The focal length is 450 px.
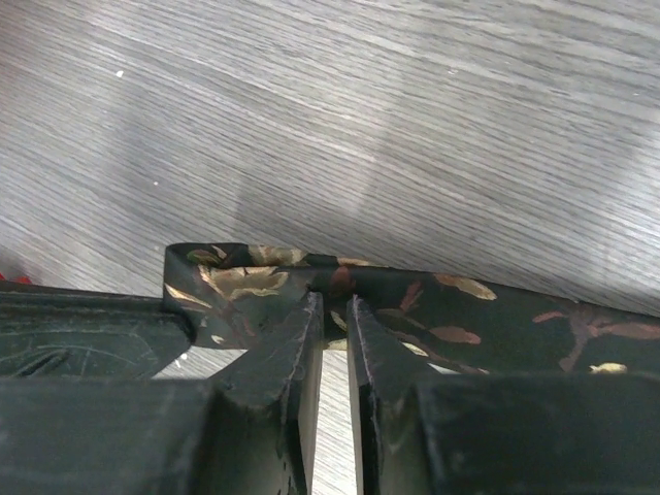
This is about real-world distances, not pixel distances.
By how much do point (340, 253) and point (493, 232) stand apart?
55 mm

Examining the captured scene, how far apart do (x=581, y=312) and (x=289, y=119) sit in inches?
4.54

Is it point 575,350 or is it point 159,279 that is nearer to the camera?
point 575,350

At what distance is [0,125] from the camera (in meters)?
0.219

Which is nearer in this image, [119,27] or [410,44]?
[410,44]

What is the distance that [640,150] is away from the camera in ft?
0.399

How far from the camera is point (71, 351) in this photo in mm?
128

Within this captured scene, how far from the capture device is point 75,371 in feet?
0.428

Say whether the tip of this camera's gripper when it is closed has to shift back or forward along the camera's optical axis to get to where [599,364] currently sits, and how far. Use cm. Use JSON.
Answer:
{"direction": "back", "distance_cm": 2.0}

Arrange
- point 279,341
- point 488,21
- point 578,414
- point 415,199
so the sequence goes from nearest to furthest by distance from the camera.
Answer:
point 578,414
point 279,341
point 488,21
point 415,199

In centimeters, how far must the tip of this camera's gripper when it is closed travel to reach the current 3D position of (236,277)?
3.3

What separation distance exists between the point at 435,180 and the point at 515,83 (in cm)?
3.7

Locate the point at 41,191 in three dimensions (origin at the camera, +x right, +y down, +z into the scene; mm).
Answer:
(-142, -28, 222)

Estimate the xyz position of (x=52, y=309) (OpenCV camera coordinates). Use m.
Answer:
(-0.078, 0.017, 0.126)

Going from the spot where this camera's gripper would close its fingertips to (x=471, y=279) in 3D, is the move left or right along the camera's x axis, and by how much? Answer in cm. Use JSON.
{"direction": "right", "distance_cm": 4.5}

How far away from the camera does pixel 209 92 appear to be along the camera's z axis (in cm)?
16.9

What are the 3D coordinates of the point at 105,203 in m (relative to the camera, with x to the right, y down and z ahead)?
(-0.103, -0.020, 0.208)

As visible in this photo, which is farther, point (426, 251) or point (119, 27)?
point (119, 27)

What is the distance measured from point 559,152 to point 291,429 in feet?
0.360

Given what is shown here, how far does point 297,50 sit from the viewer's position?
0.151m

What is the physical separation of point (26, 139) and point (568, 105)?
0.232 m

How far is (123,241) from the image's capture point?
0.211 metres

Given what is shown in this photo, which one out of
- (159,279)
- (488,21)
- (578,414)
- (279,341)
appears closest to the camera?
(578,414)

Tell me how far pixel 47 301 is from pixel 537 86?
15.3 centimetres

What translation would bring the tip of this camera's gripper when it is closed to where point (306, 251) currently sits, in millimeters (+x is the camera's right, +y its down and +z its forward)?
(-10, -18, 24)

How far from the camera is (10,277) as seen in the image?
255 mm

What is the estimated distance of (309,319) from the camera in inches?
4.66
